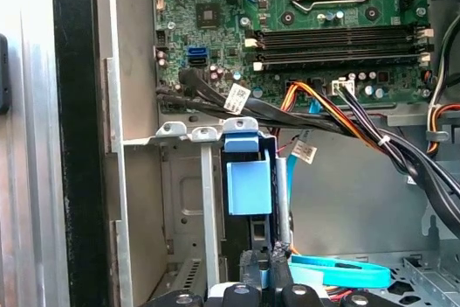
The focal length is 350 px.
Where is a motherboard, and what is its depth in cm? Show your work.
Pixel: (271, 2)
Edge pixels: (154, 11), (428, 11)
Size in the image = 428 - 154 = 274 px
Actual size ≈ 24.3 cm
Depth = focal length * actual size / size in the image = 350 * 24.3 / 274 = 31.0 cm
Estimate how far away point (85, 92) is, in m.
0.15
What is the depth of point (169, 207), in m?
0.32
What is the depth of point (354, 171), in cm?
32.7
